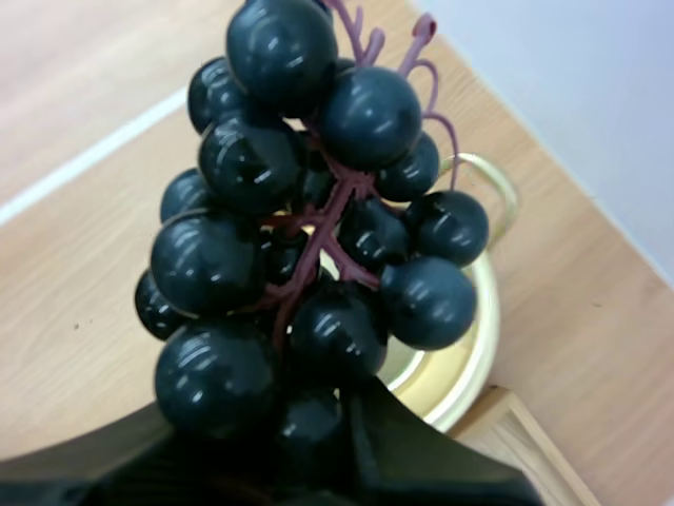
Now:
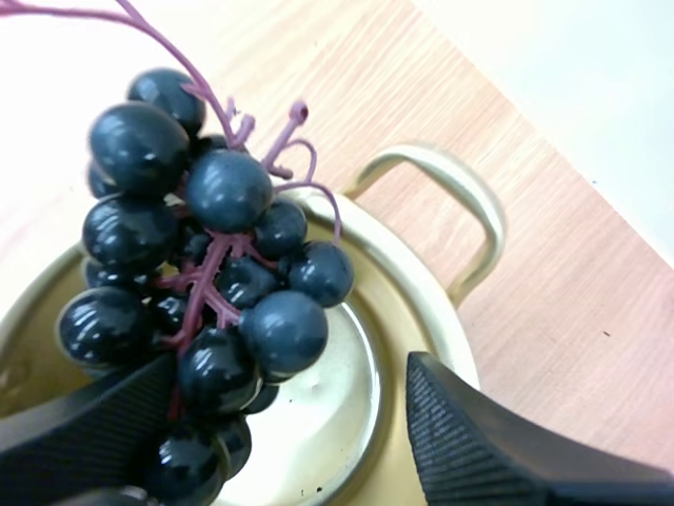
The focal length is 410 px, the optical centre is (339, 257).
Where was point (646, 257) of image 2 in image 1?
[633, 253]
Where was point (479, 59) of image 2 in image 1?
[517, 105]
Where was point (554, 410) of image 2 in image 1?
[554, 354]
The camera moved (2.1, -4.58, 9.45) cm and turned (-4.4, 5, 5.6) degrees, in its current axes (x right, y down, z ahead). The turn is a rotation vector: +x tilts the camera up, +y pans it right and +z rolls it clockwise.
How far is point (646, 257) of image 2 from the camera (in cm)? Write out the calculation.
In image 1: (633, 253)
Lens distortion: small
Corrected for the turn = (633, 253) rotated by (4.4, -5, -5.6) degrees = (580, 197)
Disparity in x = 580 - 646 = -66 px
Pixels from centre = 580 - 339 = 241 px
Depth = (focal length · move right - pixels from centre · move ahead) / disparity = (410 · 2.1 - 241 · 9.45) / (-66) = (861 - 2277.45) / (-66) = -1416.45 / (-66) = 21.5 cm
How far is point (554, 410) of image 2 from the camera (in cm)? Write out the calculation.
In image 1: (554, 354)
Lens distortion: small
Corrected for the turn = (554, 354) rotated by (4.4, -5, -5.6) degrees = (514, 300)
Disparity in y = 300 - 410 = -110 px
Pixels from centre = 300 - 257 = 43 px
Depth = (focal length · move down - pixels from centre · move ahead) / disparity = (410 · (-4.58) - 43 · 9.45) / (-110) = (-1877.8 - 406.35) / (-110) = -2284.15 / (-110) = 20.8 cm
